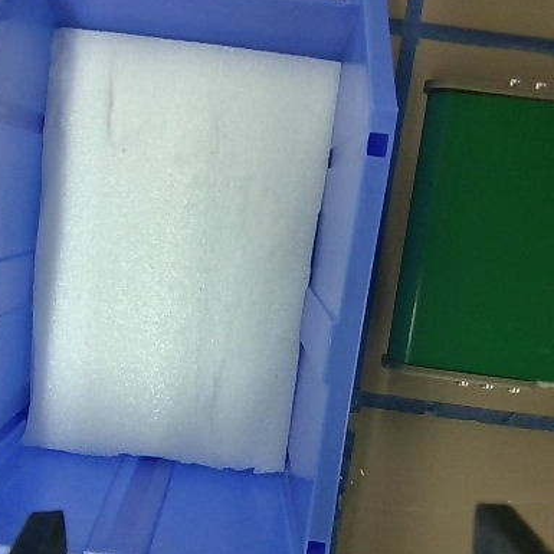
> Test item: indicate whether the glossy green conveyor belt is located left or right of the gripper.
Right
> Along the direction of approach, how far does the glossy green conveyor belt lie ahead of the tips?
21.2 centimetres
> Where does the glossy green conveyor belt lie vertically with respect to the gripper's line of approach, according to the wrist camera?
Up: 4.5 centimetres
